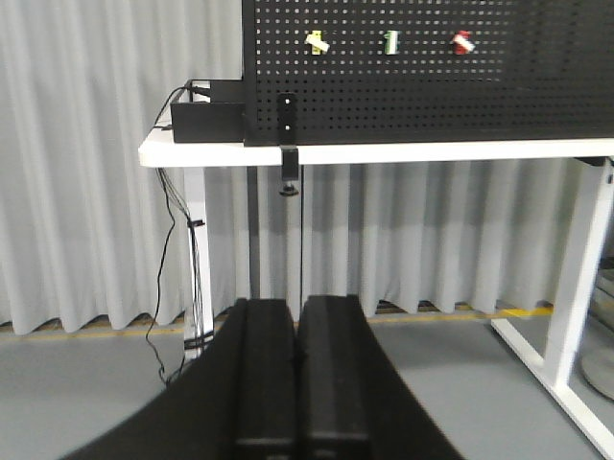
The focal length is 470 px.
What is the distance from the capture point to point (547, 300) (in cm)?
191.8

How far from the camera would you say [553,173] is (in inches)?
66.18

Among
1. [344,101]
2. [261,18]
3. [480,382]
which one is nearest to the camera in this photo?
[261,18]

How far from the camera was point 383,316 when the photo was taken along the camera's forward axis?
182.0cm

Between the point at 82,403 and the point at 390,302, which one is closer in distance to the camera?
the point at 82,403

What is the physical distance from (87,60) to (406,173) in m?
1.078

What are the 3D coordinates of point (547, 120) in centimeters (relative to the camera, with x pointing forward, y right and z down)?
(90.0, 47.4, -16.8)

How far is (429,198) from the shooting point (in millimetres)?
1713

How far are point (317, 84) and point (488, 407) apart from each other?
113.9 centimetres

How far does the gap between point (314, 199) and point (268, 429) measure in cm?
155.4

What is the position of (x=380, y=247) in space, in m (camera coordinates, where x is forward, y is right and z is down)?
(1.745, 0.312, 0.142)

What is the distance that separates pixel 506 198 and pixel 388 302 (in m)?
0.591

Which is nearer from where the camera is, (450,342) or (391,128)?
(391,128)

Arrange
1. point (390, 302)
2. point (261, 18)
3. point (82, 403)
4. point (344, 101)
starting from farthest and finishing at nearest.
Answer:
1. point (390, 302)
2. point (82, 403)
3. point (344, 101)
4. point (261, 18)

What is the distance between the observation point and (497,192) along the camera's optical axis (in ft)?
5.552

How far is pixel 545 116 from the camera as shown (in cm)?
89.6

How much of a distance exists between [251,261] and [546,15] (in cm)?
116.5

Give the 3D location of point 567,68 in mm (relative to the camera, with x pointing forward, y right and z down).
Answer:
(870, 496, -258)

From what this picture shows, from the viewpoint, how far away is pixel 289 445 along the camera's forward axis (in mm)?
72

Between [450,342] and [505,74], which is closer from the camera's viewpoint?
[505,74]

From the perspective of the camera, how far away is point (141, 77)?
146.1 cm

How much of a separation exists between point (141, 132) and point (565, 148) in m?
1.169

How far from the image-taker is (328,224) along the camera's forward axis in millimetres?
1680
